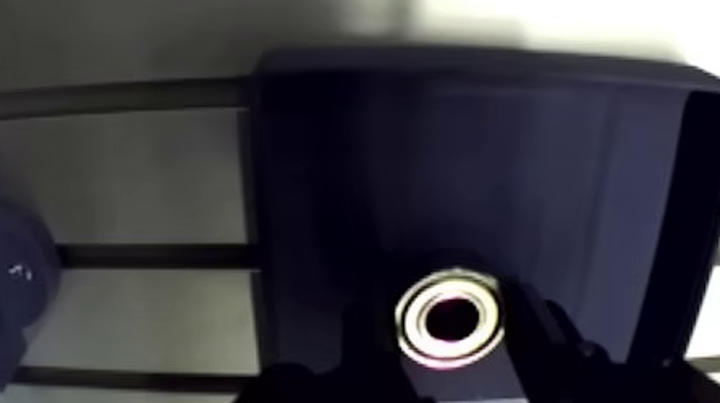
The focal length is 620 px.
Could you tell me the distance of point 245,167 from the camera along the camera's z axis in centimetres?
17.1

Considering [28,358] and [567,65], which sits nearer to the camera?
[567,65]

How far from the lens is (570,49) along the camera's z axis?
0.161 meters

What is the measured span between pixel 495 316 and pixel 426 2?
0.090m

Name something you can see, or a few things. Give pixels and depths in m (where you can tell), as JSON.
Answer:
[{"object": "bench", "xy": [146, 180], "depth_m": 0.171}, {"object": "bearing", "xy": [457, 321], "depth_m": 0.179}, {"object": "black tray", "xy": [502, 80]}]

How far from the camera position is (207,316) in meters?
0.190

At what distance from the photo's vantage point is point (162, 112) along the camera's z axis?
16.4cm

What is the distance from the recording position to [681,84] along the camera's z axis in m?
0.139

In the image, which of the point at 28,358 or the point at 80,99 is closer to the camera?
the point at 80,99

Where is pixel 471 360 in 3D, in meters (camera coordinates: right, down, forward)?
(0.034, 0.047, 0.181)

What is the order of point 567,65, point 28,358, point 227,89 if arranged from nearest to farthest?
point 567,65 < point 227,89 < point 28,358

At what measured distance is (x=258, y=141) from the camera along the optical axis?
137 mm

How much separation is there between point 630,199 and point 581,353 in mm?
62

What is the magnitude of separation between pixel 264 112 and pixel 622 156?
0.101 meters

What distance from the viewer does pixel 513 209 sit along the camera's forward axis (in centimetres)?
17.4

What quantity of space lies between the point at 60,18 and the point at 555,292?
0.544ft

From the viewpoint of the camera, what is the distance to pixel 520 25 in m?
0.158

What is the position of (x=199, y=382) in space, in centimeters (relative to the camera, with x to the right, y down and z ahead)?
(-5.6, 6.3, 20.6)
